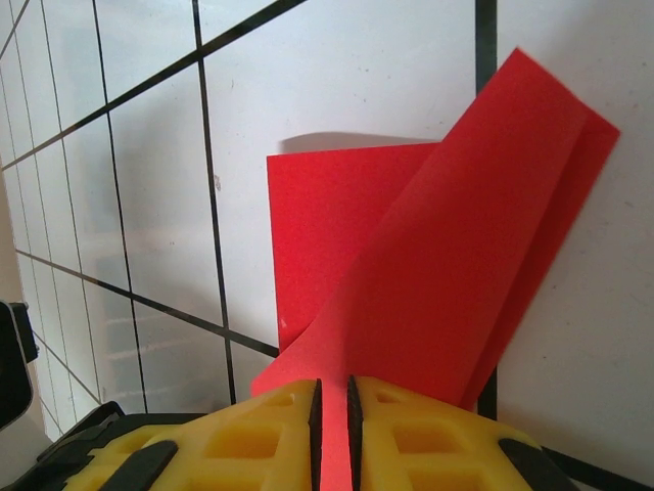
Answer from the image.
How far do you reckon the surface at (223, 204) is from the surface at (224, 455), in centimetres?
9.0 cm
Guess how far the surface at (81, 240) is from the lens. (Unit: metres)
0.279 m
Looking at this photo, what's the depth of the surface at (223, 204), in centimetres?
14.0 cm
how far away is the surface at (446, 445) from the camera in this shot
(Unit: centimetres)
7.1 cm
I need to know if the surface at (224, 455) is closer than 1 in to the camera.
no
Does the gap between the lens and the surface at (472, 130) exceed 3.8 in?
no
